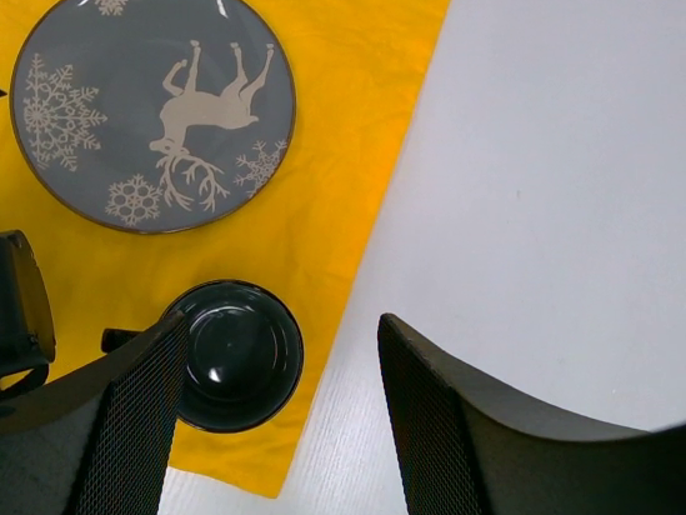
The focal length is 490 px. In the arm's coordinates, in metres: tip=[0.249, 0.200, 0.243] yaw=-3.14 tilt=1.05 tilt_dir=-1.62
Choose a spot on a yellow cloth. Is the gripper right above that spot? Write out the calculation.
Yellow cloth: at (355, 26)
Spot straight below the gripper: (258, 337)
Offset right in the picture ≈ 0.078 m
Offset up in the picture ≈ 0.264 m
Picture right, in the arm's axes = (cos(yaw), sin(yaw)) = (cos(-3.14), sin(-3.14)) = (-1.000, -0.002)
Picture up, in the arm's axes = (-sin(yaw), cos(yaw)) = (0.002, -1.000)
Move = offset right * picture right + offset up * picture up = 0.078 * (-1.000, -0.002) + 0.264 * (0.002, -1.000) = (-0.077, -0.264) m
Goal = tip + move = (0.249, 0.200) + (-0.077, -0.264) = (0.172, -0.064) m
Length of the move = sqrt((-0.077)^2 + (-0.264)^2) = 0.275 m
Lined up (within 0.02 m)? 0.275 >= 0.02, so no
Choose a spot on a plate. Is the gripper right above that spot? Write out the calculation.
Plate: at (153, 95)
Spot straight below the gripper: (258, 337)
Offset right in the picture ≈ -0.087 m
Offset up in the picture ≈ 0.188 m
Picture right, in the arm's axes = (cos(yaw), sin(yaw)) = (cos(-3.14), sin(-3.14)) = (-1.000, -0.002)
Picture up, in the arm's axes = (-sin(yaw), cos(yaw)) = (0.002, -1.000)
Move = offset right * picture right + offset up * picture up = -0.087 * (-1.000, -0.002) + 0.188 * (0.002, -1.000) = (0.087, -0.188) m
Goal = tip + move = (0.249, 0.200) + (0.087, -0.188) = (0.336, 0.012) m
Length of the move = sqrt(0.087^2 + (-0.188)^2) = 0.207 m
Lined up (within 0.02 m)? 0.207 >= 0.02, so no
